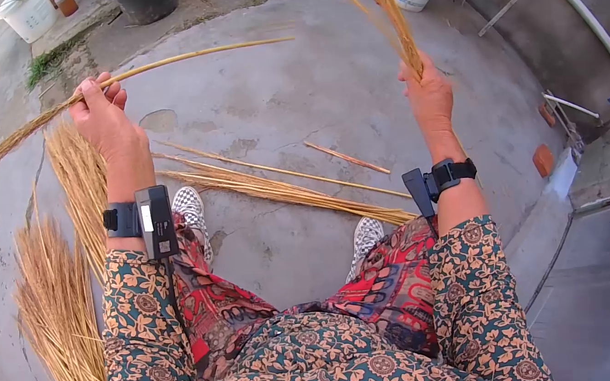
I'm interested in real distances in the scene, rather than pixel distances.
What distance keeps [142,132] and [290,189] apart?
1.810ft

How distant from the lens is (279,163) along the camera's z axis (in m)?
0.846

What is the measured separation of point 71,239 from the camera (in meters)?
0.656

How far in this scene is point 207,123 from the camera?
852mm

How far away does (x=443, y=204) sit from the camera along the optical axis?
0.338 m

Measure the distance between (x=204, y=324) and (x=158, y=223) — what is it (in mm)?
179

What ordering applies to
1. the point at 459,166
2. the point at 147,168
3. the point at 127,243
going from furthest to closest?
the point at 459,166, the point at 147,168, the point at 127,243

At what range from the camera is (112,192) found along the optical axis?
237mm

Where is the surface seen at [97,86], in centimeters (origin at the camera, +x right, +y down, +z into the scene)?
(-23.3, -13.4, 24.7)

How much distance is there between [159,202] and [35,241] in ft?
2.827

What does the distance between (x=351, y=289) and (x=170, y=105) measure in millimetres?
811

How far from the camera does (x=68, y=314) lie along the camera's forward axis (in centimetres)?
53.0

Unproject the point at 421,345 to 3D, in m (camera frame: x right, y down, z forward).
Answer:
(0.184, 0.220, 0.349)

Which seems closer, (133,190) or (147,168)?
(133,190)

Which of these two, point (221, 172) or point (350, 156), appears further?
point (350, 156)

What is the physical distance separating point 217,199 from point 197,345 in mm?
528

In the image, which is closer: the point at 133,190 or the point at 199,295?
the point at 133,190

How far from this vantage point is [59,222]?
26.37 inches

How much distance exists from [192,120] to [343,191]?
53.0 cm

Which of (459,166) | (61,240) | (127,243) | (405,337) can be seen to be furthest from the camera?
(61,240)

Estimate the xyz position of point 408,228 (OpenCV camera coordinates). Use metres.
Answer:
(0.174, 0.058, 0.448)

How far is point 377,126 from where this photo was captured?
3.126 ft

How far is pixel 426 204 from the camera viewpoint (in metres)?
0.371
